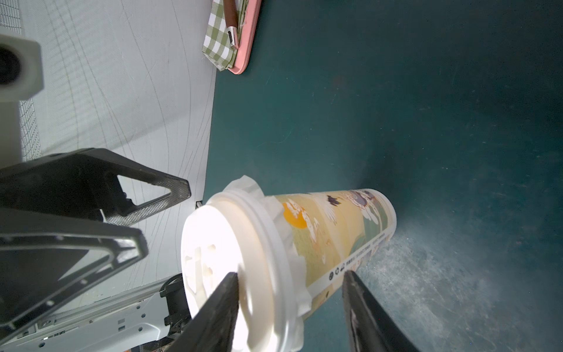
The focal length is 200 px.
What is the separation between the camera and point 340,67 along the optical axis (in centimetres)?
25.4

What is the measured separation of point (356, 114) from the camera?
240mm

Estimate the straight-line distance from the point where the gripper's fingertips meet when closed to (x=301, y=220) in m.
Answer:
0.031

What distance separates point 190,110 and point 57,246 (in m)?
0.552

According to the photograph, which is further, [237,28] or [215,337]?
[237,28]

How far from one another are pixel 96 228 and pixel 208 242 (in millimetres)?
52

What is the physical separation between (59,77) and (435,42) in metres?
0.661

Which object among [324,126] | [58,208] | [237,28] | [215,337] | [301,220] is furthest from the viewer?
[237,28]

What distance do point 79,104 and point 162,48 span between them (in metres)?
0.220

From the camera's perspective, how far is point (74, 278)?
0.095 metres

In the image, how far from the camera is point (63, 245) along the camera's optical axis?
3.47 inches

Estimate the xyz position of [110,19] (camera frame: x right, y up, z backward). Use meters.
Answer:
(-0.372, 0.306, -0.420)

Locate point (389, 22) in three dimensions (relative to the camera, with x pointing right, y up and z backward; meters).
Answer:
(0.112, 0.150, -0.210)

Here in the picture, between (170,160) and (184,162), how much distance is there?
4.2cm

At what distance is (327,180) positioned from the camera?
0.893ft

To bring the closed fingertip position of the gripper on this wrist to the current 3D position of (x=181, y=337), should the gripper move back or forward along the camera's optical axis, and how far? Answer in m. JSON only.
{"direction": "back", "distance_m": 0.035}

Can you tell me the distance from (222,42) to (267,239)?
503 mm

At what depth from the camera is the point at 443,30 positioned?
0.177 m

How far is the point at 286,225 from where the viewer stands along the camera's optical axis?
0.101 metres

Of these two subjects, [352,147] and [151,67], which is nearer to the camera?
[352,147]

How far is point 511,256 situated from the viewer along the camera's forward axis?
15.0 centimetres

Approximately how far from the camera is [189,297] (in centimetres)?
11.7

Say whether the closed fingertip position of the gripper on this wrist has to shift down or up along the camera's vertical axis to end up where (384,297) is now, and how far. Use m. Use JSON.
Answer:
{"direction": "down", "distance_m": 0.078}

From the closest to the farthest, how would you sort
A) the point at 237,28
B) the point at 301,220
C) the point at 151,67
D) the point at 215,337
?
the point at 215,337
the point at 301,220
the point at 237,28
the point at 151,67

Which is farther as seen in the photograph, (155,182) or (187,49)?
(187,49)

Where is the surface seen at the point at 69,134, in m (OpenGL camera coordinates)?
(-0.503, 0.083, -0.460)

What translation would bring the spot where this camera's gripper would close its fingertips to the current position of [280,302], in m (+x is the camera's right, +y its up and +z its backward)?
(-0.002, -0.001, 0.010)
